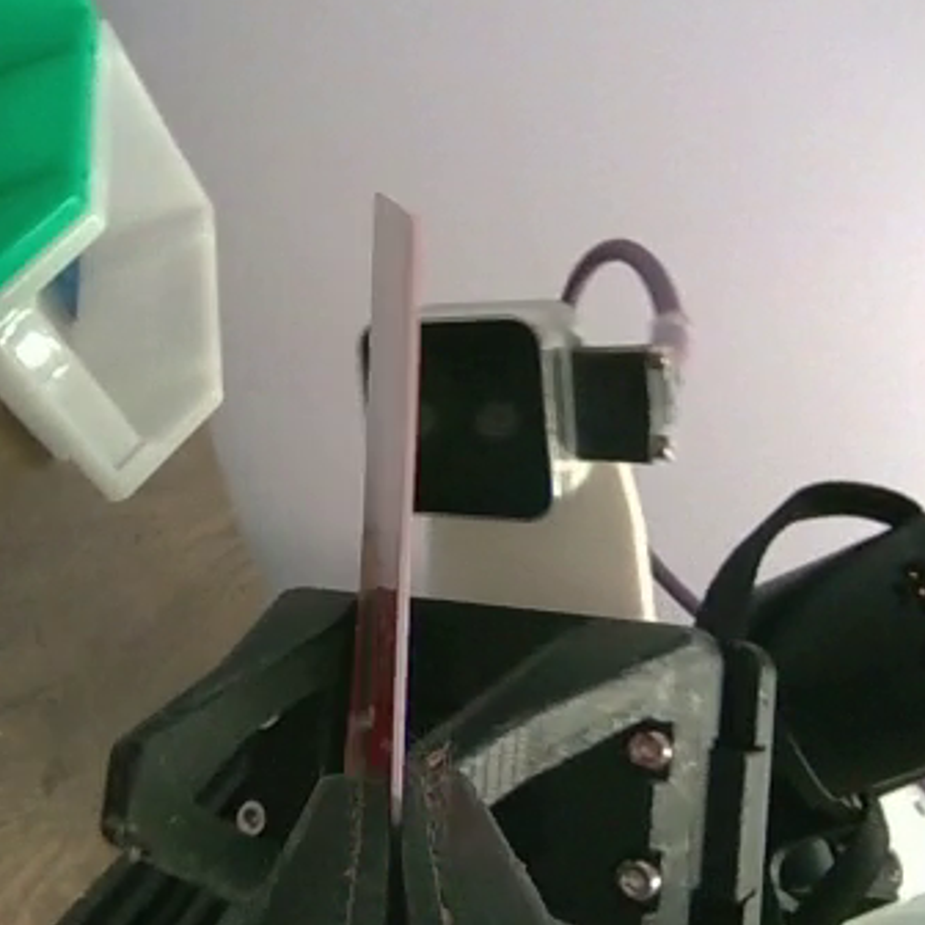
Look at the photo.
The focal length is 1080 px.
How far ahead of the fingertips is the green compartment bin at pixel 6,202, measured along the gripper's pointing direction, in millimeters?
337 mm
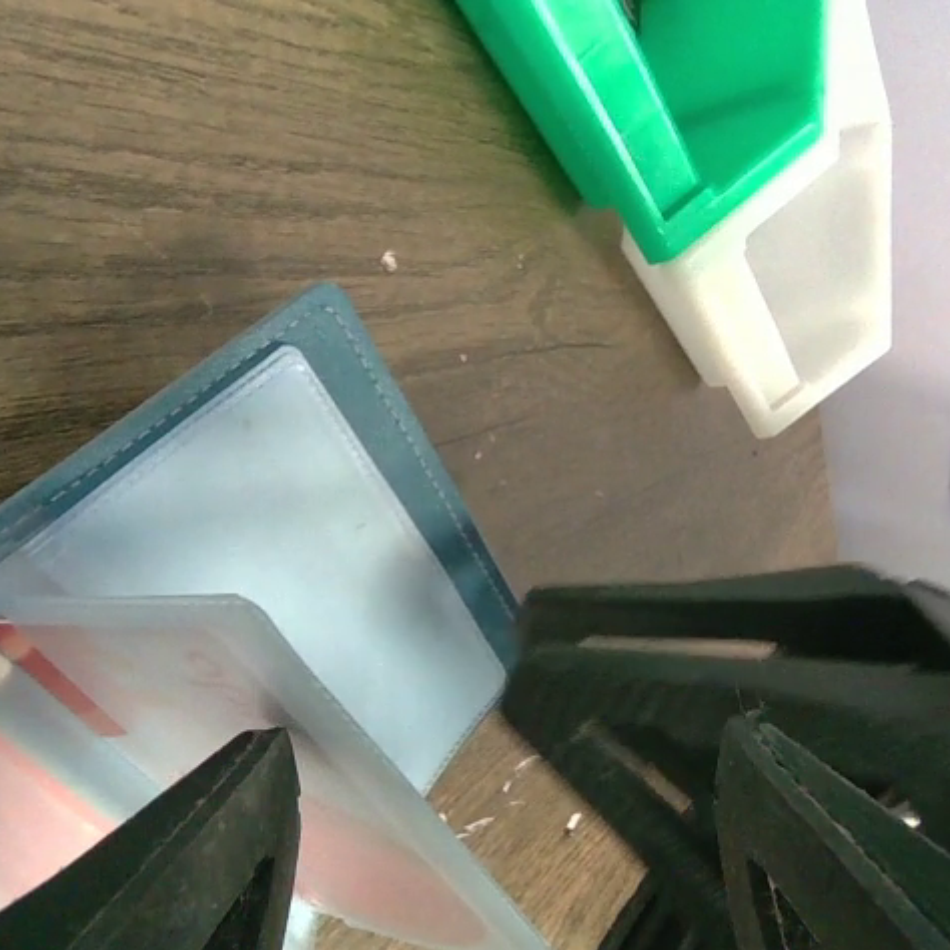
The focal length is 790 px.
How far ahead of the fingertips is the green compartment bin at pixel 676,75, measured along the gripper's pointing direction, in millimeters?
260 mm
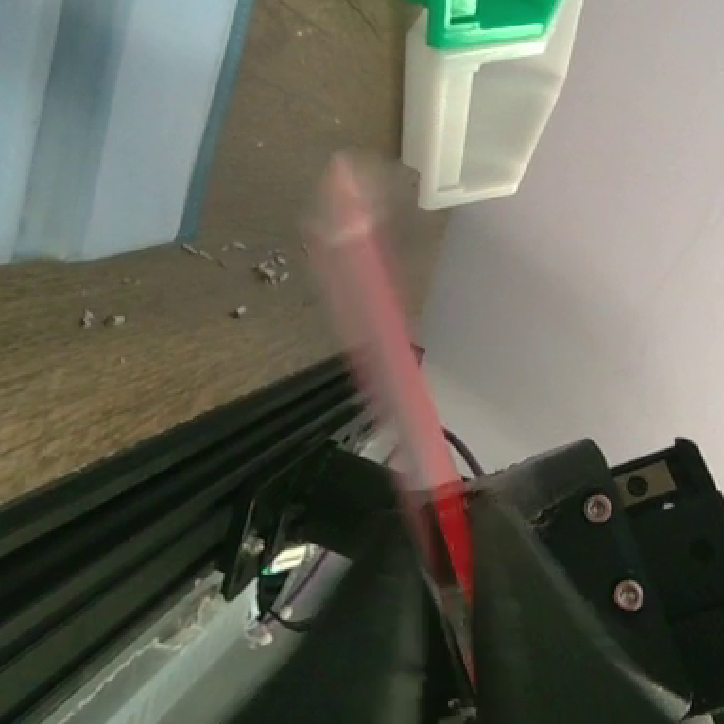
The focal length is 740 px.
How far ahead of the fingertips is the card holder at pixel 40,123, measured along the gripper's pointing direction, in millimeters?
102 mm
